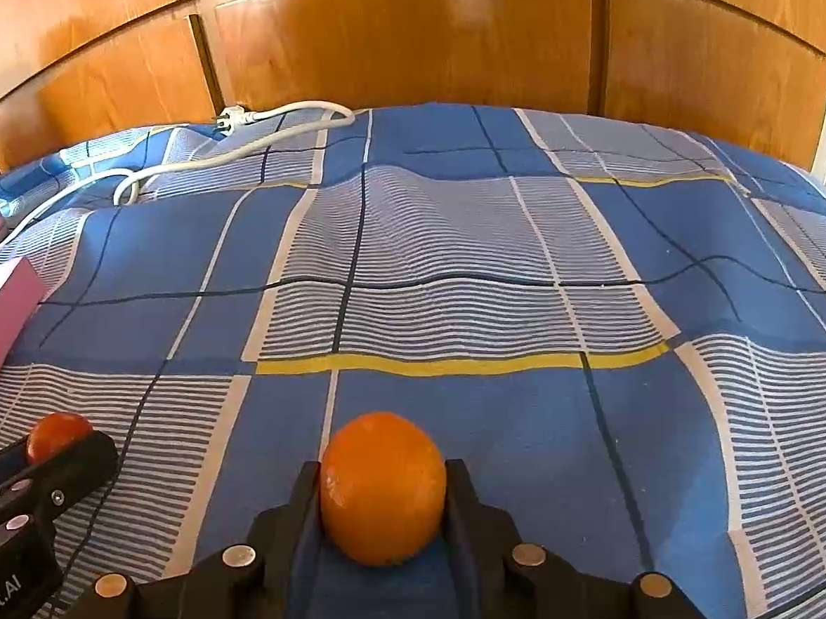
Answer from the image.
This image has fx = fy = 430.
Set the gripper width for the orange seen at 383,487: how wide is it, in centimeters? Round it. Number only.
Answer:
3
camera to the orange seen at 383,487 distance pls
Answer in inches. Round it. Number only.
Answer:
4
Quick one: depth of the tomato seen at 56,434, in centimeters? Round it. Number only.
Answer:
12
